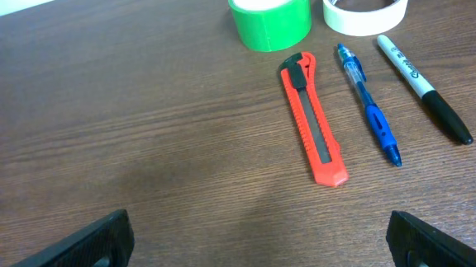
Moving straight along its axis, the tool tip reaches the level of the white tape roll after 0.23 meters.
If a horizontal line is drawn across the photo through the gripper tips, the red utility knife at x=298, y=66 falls above it.
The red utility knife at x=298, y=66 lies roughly 0.20 meters from the fingertips.
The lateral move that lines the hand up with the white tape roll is 0.11 meters right.
